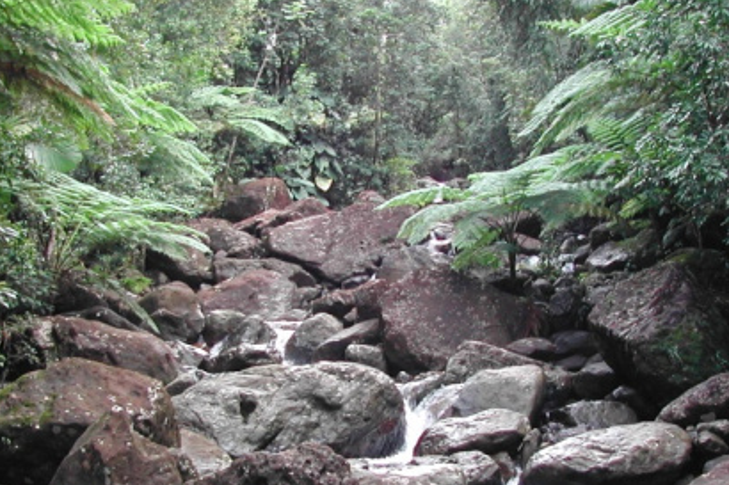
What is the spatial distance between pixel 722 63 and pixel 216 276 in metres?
11.0

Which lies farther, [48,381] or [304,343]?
[304,343]

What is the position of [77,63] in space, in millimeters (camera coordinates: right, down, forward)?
(-2547, -1588, 8414)

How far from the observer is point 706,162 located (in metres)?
8.43

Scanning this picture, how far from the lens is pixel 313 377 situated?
32.0 ft

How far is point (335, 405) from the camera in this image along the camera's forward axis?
9.64 meters

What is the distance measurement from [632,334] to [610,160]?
8.59 feet

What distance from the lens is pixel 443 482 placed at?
824cm

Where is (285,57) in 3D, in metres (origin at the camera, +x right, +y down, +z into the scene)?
(-2.04, -4.74, 24.43)

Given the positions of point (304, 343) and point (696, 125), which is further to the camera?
point (304, 343)

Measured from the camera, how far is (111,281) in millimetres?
12018

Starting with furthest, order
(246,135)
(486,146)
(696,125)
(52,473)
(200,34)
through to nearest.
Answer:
(486,146), (246,135), (200,34), (696,125), (52,473)

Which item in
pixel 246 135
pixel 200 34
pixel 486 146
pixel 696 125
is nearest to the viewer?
pixel 696 125

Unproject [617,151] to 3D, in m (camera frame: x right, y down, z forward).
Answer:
(3.10, -1.10, 11.61)

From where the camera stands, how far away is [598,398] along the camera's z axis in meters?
10.8

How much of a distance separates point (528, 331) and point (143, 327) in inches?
213

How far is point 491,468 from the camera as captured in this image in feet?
28.3

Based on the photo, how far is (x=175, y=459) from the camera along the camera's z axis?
703cm

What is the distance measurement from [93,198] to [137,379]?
12.5 feet

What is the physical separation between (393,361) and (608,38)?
5.15 meters

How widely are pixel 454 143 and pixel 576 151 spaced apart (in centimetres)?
1457

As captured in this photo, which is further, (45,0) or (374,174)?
(374,174)

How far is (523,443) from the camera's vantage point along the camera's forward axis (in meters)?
9.46
